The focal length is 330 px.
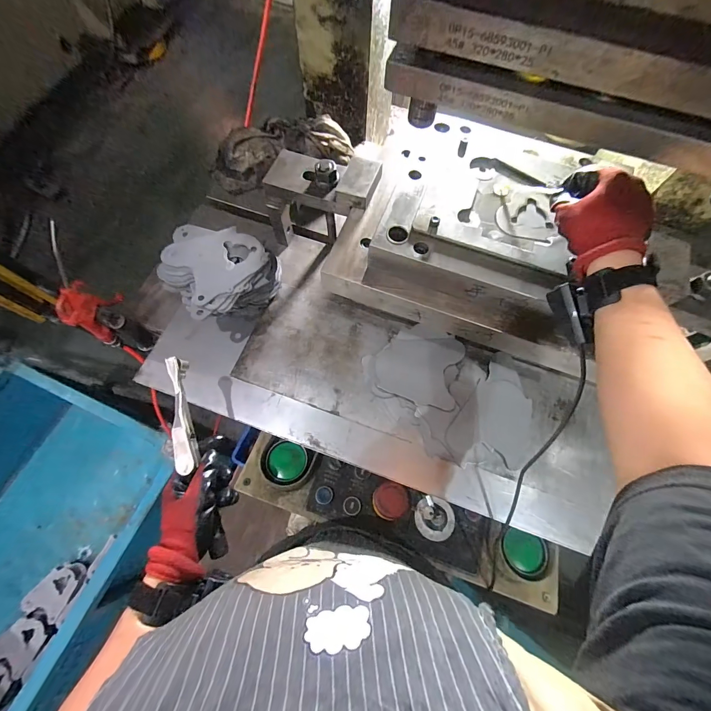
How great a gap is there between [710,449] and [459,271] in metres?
0.285

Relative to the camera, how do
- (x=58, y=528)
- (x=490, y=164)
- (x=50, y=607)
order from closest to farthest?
1. (x=490, y=164)
2. (x=50, y=607)
3. (x=58, y=528)

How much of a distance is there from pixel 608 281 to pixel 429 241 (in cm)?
20.4

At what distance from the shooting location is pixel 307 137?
0.668 metres

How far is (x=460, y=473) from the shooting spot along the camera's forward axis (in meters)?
0.529

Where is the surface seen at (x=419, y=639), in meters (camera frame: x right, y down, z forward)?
(0.040, 0.181, 0.209)

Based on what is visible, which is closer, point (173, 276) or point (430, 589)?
point (430, 589)

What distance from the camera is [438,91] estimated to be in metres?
0.248

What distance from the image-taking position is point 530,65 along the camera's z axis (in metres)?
0.215

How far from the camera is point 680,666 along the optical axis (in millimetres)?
160

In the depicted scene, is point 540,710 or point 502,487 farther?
point 502,487

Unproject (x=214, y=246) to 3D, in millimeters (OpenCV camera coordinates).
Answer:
(-232, -179, 540)

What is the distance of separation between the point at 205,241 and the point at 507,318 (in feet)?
1.606

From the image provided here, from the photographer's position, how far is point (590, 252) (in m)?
0.325

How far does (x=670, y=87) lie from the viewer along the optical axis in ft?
0.655

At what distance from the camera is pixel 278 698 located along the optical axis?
19.0cm

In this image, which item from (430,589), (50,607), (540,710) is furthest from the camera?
(50,607)

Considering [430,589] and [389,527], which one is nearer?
[430,589]

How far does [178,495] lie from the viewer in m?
0.408

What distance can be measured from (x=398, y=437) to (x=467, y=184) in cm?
39.5

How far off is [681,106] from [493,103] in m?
0.112

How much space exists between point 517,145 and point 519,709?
631 millimetres

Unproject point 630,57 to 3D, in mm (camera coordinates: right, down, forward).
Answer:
(165, -179, 197)
